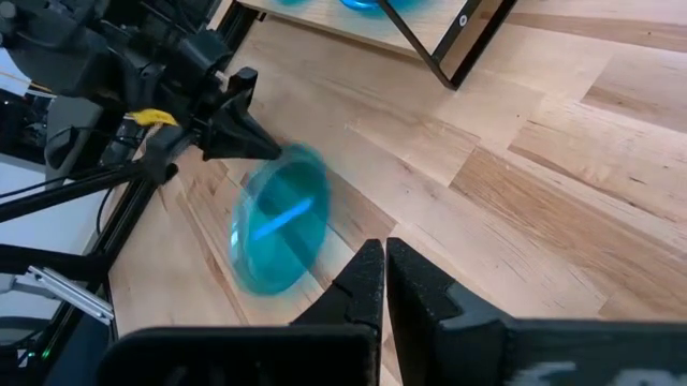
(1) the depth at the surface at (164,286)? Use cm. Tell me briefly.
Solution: In camera coordinates, the surface at (164,286) has a depth of 48.5 centimeters.
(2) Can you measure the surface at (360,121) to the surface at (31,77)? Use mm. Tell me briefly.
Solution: The Euclidean distance from the surface at (360,121) to the surface at (31,77) measures 277 millimeters.
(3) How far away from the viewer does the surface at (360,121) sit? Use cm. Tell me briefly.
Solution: The distance from the camera to the surface at (360,121) is 34.4 centimeters.
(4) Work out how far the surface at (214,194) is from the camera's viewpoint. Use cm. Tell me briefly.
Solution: Relative to the camera, the surface at (214,194) sits at a depth of 47.6 centimeters.
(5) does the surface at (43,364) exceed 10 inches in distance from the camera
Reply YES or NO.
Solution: YES
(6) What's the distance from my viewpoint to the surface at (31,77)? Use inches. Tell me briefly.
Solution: In this image, the depth of the surface at (31,77) is roughly 11.0 inches.
